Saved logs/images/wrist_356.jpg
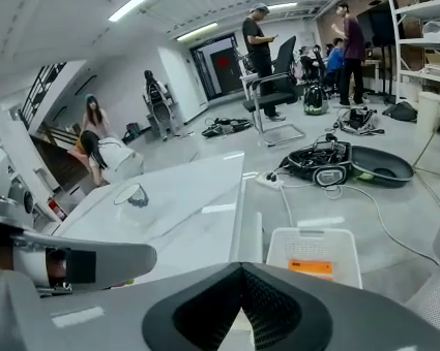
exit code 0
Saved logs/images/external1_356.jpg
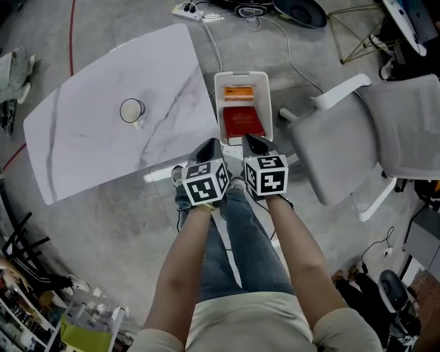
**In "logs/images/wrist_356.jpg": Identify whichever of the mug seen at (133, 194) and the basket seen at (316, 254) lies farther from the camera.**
The basket.

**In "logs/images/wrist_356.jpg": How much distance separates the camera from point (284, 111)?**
251.7 centimeters.

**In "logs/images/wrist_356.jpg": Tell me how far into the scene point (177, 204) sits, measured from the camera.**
41.2 centimeters.

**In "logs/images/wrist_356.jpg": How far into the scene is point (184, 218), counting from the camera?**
35.7 centimeters.

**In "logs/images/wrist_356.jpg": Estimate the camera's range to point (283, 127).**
181.0 centimeters.

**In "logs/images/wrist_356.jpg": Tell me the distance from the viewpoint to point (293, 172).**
95.3 centimeters.

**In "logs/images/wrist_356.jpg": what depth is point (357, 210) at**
58.6 centimeters.

